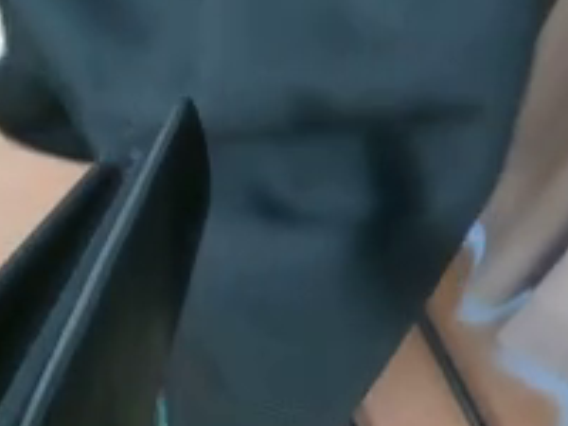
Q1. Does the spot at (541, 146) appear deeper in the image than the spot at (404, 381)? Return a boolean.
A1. False

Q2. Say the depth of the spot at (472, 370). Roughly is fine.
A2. I'd say 1.3 m.

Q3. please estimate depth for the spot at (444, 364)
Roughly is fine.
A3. 1.3 m or so.

